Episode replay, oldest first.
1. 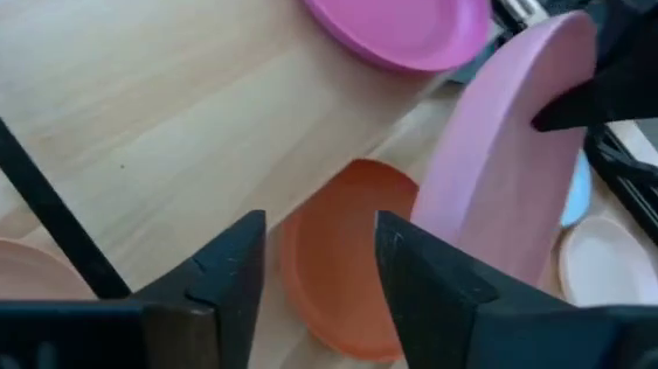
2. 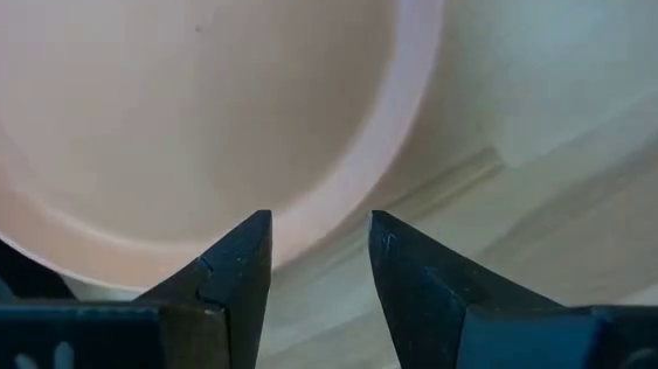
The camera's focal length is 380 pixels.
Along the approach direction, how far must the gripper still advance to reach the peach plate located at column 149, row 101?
approximately 3.7 cm
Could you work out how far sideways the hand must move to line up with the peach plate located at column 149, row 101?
left by 6.1 cm
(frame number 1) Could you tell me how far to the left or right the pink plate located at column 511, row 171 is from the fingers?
right by 13.3 cm
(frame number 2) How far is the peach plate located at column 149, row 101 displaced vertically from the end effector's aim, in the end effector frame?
up by 3.0 cm
